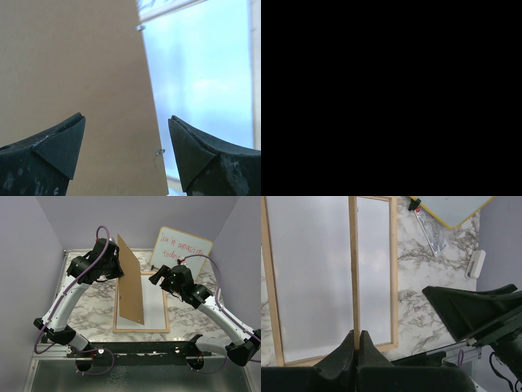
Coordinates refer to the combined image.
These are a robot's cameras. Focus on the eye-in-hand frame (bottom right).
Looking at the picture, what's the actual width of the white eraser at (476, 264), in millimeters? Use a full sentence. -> The white eraser at (476, 264) is approximately 47mm in width.
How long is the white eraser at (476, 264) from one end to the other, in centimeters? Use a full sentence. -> At its longest, the white eraser at (476, 264) measures roughly 10.3cm.
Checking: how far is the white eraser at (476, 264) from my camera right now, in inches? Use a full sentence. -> Relative to the camera, the white eraser at (476, 264) sits at a depth of 26.4in.
